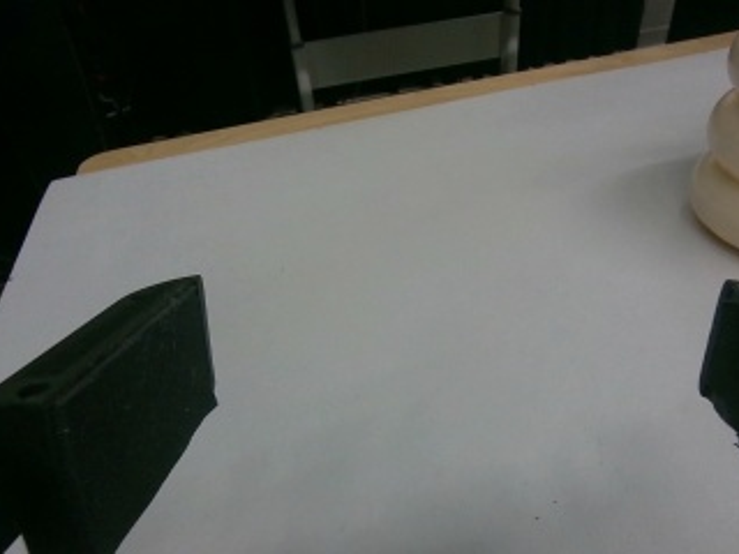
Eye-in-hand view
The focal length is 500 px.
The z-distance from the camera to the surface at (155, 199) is 0.345 m.
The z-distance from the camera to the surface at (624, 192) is 0.288 m.
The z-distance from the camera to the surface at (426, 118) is 0.409 m.
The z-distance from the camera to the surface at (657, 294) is 0.218 m.
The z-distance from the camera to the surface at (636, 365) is 0.189 m.
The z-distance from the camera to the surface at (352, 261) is 0.265 m.
